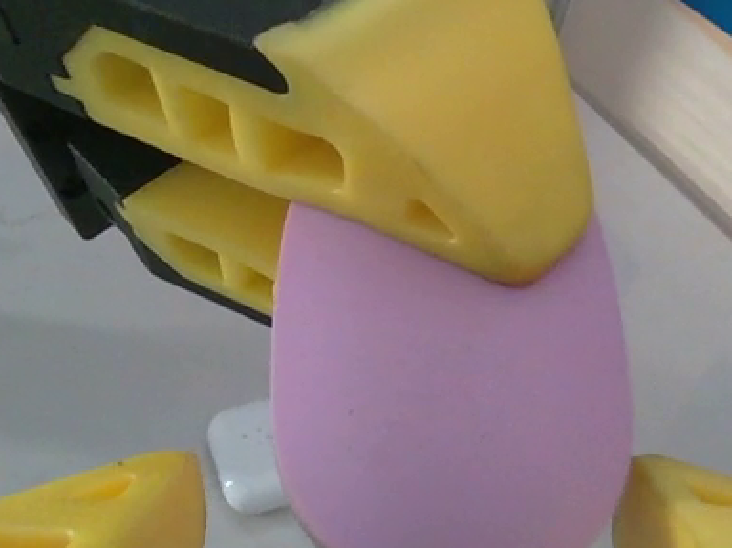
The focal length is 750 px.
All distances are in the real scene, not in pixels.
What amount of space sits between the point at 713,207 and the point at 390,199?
0.680 metres

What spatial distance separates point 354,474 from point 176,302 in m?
0.416

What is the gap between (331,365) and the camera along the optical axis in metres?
0.080

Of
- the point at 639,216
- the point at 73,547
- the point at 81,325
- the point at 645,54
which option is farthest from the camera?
the point at 645,54

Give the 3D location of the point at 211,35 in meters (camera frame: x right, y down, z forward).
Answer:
(-0.015, -0.024, 0.073)

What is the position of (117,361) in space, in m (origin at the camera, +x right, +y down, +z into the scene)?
(-0.141, 0.049, 0.437)

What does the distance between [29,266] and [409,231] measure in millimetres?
453

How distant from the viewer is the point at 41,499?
8.0cm

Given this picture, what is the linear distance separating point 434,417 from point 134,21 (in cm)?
5.1

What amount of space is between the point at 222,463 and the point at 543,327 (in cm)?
32.5

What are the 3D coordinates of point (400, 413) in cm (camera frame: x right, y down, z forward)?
(0.4, 1.4, 7.8)

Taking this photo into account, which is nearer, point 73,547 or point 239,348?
point 73,547

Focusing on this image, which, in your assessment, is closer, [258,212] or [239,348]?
[258,212]

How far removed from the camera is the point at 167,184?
0.119 meters

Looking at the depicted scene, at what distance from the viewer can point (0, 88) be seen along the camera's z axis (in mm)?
115

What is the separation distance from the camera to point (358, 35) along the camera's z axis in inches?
2.84

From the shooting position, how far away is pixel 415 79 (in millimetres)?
73

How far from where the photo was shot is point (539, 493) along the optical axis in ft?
0.257

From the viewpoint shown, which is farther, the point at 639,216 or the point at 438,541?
the point at 639,216

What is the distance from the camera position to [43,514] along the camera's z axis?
76mm

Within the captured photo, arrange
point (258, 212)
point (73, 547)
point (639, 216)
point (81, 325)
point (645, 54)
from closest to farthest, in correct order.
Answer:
point (73, 547), point (258, 212), point (81, 325), point (639, 216), point (645, 54)

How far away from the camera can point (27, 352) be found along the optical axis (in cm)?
43.2
